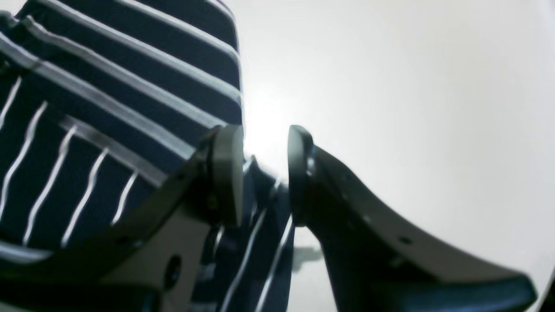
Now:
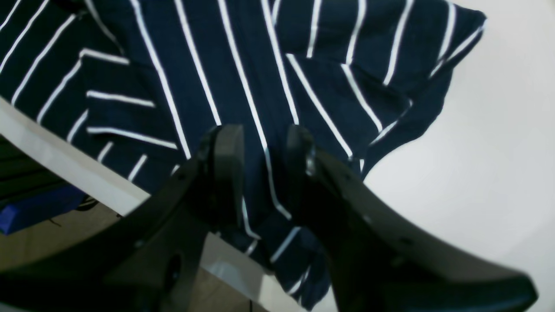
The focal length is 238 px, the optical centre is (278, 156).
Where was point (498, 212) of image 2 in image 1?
out of view
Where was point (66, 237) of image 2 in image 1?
out of view
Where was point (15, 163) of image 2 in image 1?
out of view
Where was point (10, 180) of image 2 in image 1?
out of view
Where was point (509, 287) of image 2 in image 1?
on the gripper
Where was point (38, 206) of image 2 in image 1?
out of view
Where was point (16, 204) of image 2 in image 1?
out of view
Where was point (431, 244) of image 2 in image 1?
on the gripper
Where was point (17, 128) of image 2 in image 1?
out of view
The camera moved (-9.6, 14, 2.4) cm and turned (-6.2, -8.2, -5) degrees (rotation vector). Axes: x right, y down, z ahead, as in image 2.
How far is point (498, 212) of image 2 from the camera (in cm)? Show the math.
Match in image 1: out of view, so can't triangulate
Depth by eye ≈ 20.9 cm
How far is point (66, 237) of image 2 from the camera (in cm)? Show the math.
Match in image 1: out of view, so can't triangulate
Depth by eye ≈ 95.4 cm
